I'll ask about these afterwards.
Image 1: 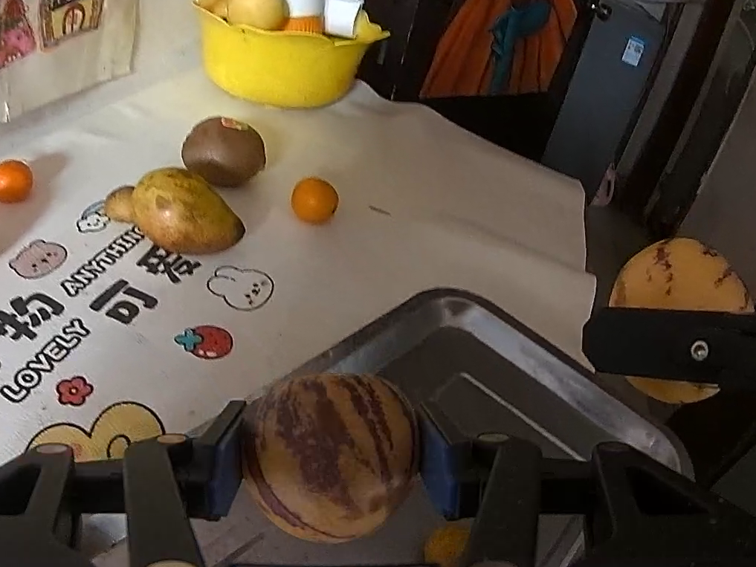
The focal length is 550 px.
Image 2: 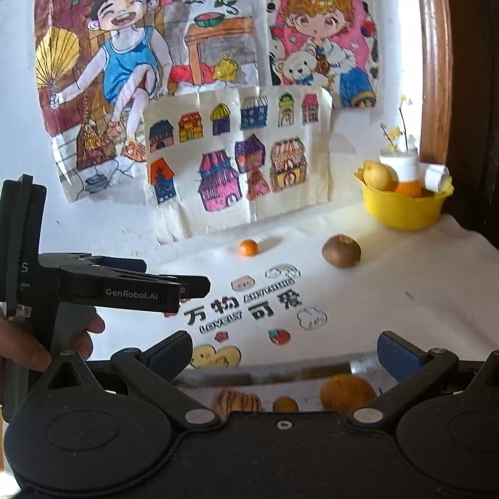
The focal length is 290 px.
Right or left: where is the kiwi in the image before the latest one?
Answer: Left.
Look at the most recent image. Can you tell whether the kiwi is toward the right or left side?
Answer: Right.
